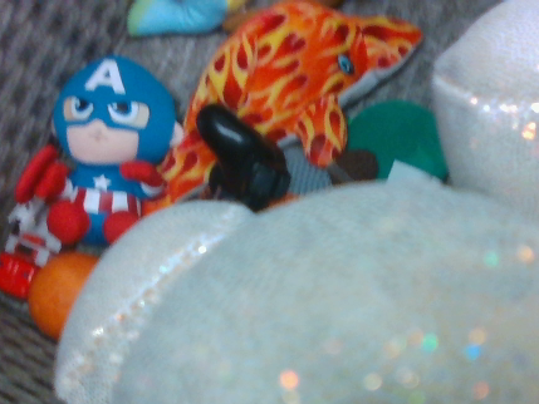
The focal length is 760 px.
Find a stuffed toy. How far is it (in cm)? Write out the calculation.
Position in the image: (302, 59)
Edge pixels: (210, 65), (335, 155)
Span in pixels = √((335 - 210)² + (155 - 65)²) = 154 px
Physical span ≈ 12.8 cm
Distance from the camera = focal length · physical span / span in pixels = 760 · 12.8 / 154 = 63.2 cm
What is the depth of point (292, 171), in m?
0.64
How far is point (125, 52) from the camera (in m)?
0.71
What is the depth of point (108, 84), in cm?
63.2
